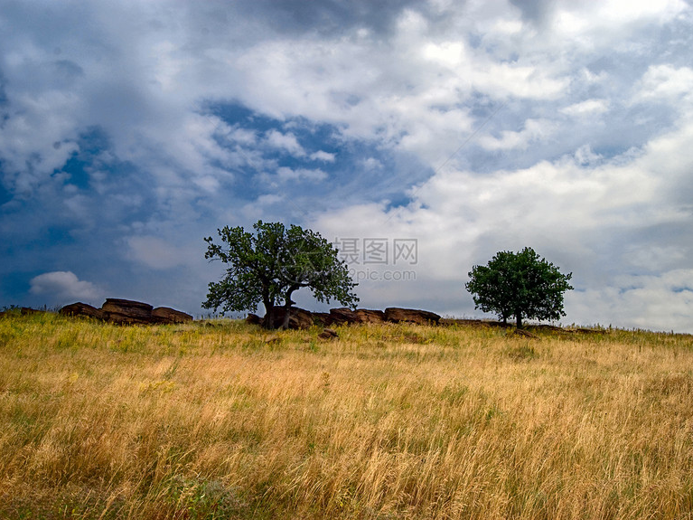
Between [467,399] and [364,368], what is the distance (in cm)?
569

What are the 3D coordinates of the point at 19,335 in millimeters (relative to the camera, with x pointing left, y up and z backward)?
(15506, -3616, -20143)

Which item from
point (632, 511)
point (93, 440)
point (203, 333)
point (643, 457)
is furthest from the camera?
point (203, 333)

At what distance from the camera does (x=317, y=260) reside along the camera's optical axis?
34.1m

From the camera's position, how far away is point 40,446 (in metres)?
5.53

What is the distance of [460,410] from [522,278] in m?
29.9

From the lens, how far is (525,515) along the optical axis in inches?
181

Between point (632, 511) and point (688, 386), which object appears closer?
point (632, 511)

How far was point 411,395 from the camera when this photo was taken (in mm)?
9677

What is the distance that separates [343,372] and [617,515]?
359 inches

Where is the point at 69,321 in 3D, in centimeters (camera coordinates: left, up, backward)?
(1915, -427, -2932)

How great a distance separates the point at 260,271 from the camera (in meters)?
33.0

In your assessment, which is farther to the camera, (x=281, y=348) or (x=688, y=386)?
(x=281, y=348)

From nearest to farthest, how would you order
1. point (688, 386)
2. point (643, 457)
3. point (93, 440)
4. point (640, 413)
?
point (93, 440)
point (643, 457)
point (640, 413)
point (688, 386)

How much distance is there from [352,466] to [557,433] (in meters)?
3.91

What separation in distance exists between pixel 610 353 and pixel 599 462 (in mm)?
16766

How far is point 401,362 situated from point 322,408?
9009 mm

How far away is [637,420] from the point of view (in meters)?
8.64

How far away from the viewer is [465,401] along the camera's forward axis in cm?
885

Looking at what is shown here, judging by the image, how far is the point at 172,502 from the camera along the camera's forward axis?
13.8 ft

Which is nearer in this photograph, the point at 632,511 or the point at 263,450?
the point at 632,511

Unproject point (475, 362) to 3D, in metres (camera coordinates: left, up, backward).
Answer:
(-5.06, -4.01, -16.55)

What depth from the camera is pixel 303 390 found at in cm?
967
